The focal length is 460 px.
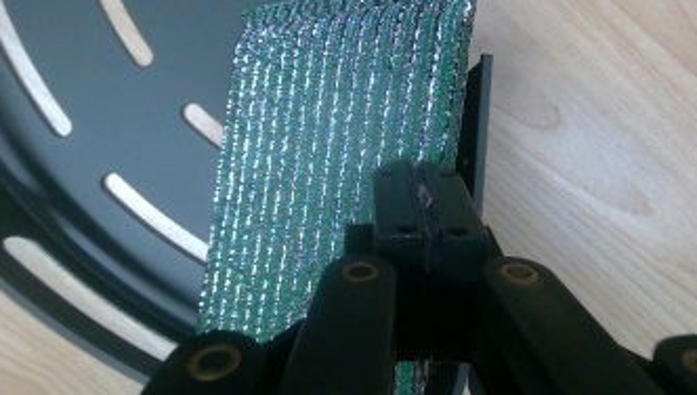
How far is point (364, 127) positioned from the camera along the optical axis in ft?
0.44

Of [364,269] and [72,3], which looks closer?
[364,269]

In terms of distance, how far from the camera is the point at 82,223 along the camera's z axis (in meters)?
0.18

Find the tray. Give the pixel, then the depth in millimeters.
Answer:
[80, 55], 173 millimeters

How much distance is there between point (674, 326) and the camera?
179 millimetres

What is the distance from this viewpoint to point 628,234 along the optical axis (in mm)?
176

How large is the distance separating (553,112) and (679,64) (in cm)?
5.4

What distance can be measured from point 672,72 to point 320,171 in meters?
0.14

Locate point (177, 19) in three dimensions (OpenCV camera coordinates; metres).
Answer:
(-0.064, -0.067, 0.172)

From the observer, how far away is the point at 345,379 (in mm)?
53

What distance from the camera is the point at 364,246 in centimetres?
9.1

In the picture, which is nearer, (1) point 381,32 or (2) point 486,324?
(2) point 486,324

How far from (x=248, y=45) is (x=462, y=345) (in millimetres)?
130

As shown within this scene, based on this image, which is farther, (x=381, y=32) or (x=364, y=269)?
(x=381, y=32)

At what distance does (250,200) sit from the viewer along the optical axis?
16.2cm

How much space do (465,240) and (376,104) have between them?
0.06m

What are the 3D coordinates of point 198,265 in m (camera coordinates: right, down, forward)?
(-0.057, 0.026, 0.177)

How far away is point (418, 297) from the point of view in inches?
3.18
